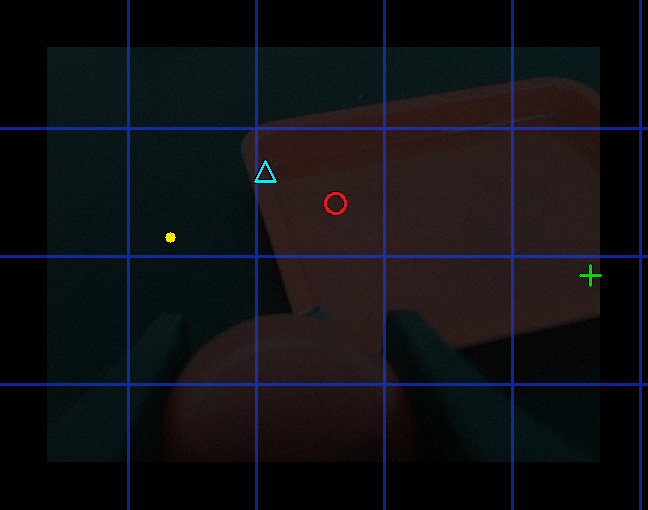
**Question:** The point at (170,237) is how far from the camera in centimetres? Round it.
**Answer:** The camera is separated from the point at (170,237) by 52 centimetres.

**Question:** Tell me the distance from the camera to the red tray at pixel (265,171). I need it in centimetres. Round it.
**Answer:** The red tray at pixel (265,171) has a depth from the camera of 52 centimetres.

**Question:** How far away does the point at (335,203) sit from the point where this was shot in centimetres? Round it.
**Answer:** Judging by eye, the point at (335,203) is 54 centimetres from the camera.

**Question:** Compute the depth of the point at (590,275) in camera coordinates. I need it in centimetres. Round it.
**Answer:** The photo places the point at (590,275) at a depth of 49 centimetres.

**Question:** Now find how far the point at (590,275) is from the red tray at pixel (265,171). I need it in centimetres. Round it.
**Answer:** Measured in 3D, the distance from the red tray at pixel (265,171) to the point at (590,275) is 25 centimetres.

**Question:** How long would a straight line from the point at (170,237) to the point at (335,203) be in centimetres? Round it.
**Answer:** The distance of the point at (170,237) from the point at (335,203) is about 14 centimetres.

